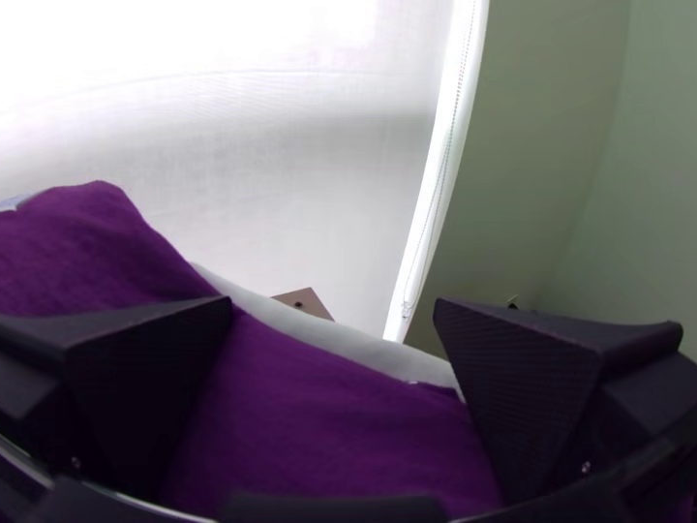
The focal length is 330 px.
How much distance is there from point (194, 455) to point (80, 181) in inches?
11.58

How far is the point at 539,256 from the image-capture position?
1000 mm

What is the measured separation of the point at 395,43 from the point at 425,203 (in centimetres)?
26.5

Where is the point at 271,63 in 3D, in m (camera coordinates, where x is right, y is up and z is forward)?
(-0.074, 0.189, 0.273)

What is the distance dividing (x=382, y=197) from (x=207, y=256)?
257mm

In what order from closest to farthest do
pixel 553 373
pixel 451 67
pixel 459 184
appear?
pixel 553 373 < pixel 451 67 < pixel 459 184

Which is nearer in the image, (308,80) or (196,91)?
(196,91)

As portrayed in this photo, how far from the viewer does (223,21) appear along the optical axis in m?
0.222

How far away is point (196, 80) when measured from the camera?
0.807 ft

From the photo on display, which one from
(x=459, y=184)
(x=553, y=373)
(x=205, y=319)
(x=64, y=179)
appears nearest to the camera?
(x=553, y=373)

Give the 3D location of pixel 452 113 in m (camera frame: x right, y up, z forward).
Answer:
(0.152, 0.208, 0.427)

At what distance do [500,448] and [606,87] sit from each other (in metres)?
1.140

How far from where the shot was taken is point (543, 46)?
1.393 ft

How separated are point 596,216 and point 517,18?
998mm

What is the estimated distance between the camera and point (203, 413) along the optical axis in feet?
0.263

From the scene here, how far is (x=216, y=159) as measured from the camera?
30.6 cm

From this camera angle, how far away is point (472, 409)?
0.084m

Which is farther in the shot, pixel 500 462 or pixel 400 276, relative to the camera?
pixel 400 276

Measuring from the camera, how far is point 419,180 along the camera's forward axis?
1.641 ft

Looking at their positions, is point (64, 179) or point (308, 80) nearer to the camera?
point (64, 179)

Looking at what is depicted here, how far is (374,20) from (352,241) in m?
0.306

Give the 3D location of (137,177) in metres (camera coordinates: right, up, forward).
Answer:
(-0.204, 0.076, 0.268)

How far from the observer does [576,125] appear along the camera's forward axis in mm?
668
